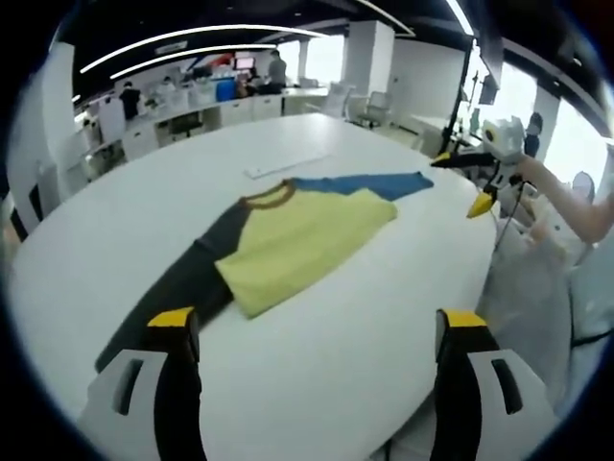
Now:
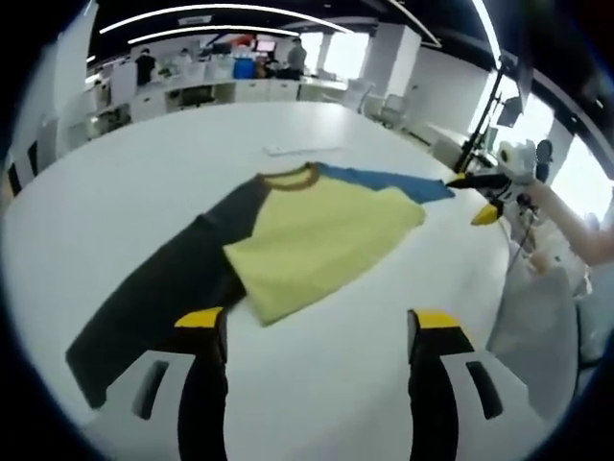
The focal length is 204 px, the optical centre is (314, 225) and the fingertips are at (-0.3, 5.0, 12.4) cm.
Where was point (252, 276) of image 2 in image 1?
[238, 283]
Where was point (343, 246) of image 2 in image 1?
[315, 249]
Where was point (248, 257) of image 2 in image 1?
[235, 269]
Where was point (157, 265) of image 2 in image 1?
[165, 284]
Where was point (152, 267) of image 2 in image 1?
[161, 286]
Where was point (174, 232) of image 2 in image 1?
[175, 257]
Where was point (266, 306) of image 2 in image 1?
[249, 305]
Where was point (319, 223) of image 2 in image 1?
[294, 232]
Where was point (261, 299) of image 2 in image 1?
[245, 299]
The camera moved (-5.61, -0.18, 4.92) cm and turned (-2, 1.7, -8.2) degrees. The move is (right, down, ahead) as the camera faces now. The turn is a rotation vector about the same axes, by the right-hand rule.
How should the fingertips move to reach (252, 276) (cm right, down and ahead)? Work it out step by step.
Same point in image 1: (238, 283)
Lens distortion: too large to triangulate
Estimated depth ≈ 22.1 cm
Right of the camera ≈ -7.1 cm
Down from the camera ≈ 5.8 cm
Offset = (right, down, depth) − fingertips = (-7.1, 5.8, 22.1) − (-0.3, 5.0, 12.4) = (-6.8, 0.8, 9.7) cm
If I closed now, would that point be between the fingertips? no
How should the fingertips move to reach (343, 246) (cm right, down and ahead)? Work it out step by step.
Same point in image 1: (315, 249)
Lens distortion: small
With the camera's turn undone = (315, 249) rotated by (2, -1.7, 8.2) degrees = (306, 241)
Disparity in x = 306 − 343 = -37 px
Pixels from centre = 306 − 314 = -8 px
Depth = (focal length × move right − pixels from centre × move ahead) ÷ disparity = (204 × (-5.61) − (-8) × 4.92) ÷ (-37) = (-1144.44 − (-39.36)) ÷ (-37) = -1105.08 ÷ (-37) = 29.9 cm
Right of the camera = (x − centre x) × depth ÷ focal length = (343 − 314) × 29.9 ÷ 204 = 4.3 cm
Down from the camera = (y − centre y) × depth ÷ focal length = (246 − 225) × 29.9 ÷ 204 = 3.1 cm
Offset = (right, down, depth) − fingertips = (4.3, 3.1, 29.9) − (-0.3, 5.0, 12.4) = (4.6, -1.9, 17.5) cm
If I closed now, would that point be between the fingertips? no
